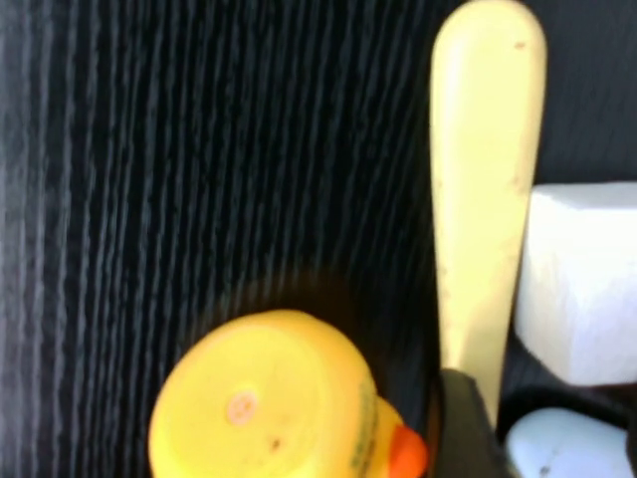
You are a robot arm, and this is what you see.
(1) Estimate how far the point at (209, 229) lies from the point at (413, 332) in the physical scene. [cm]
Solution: 5.2 centimetres
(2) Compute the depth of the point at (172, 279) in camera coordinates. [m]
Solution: 0.133 metres
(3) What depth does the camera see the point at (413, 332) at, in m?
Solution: 0.139 metres
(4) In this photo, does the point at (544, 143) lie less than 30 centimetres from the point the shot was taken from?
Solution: Yes
